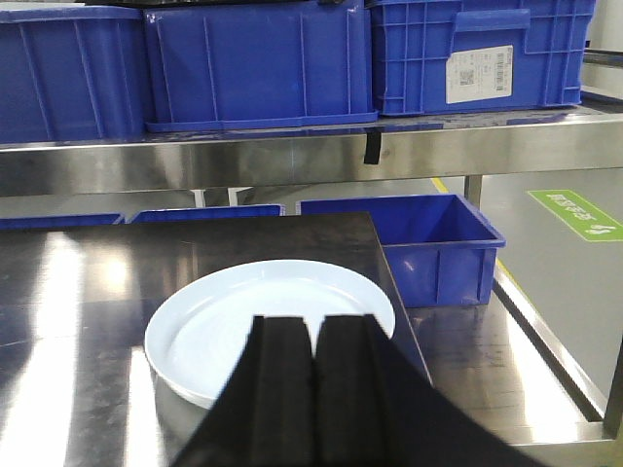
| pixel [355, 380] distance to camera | 0.092 metres |
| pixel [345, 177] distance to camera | 0.603 metres |
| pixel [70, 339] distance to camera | 0.393 metres |
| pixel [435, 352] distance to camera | 1.041 metres |
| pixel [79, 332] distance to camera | 0.401 metres |
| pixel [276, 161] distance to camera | 0.590 metres |
